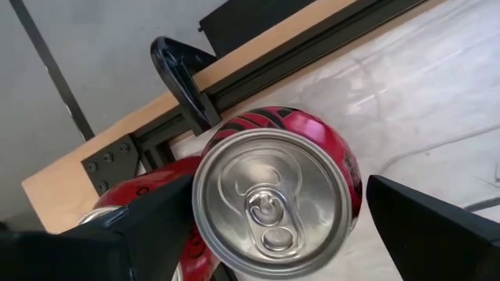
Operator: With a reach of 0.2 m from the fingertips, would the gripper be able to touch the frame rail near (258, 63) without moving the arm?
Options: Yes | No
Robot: Yes
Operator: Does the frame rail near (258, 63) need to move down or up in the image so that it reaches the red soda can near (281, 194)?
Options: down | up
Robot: down
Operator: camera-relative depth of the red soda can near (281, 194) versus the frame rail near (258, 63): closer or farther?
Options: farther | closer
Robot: closer
